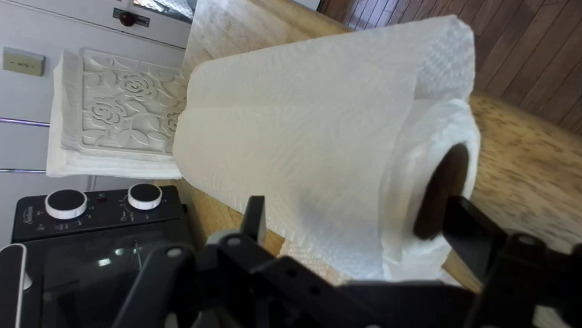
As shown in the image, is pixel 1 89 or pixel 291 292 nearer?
pixel 291 292

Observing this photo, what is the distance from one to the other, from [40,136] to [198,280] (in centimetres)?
197.1

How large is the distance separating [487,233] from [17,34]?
5.961 ft

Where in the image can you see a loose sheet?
(448, 64)

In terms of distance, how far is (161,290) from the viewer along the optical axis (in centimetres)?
9.1

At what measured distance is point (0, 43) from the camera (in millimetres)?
1356

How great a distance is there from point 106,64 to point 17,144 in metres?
1.607

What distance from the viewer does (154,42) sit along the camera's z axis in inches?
63.85

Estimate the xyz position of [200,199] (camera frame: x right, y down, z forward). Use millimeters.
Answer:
(-132, 47, 475)

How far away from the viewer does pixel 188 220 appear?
0.487 meters

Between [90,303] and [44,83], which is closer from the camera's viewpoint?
[90,303]

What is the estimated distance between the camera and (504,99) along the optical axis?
1122mm

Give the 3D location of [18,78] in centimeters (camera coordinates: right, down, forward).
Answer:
(-118.8, -38.1, 144.5)

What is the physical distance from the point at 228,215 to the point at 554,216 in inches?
12.56

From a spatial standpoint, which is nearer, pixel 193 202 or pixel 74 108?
pixel 74 108

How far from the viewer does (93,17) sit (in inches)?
57.35

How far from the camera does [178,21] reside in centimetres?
162.6

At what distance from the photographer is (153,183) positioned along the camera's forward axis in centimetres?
52.8
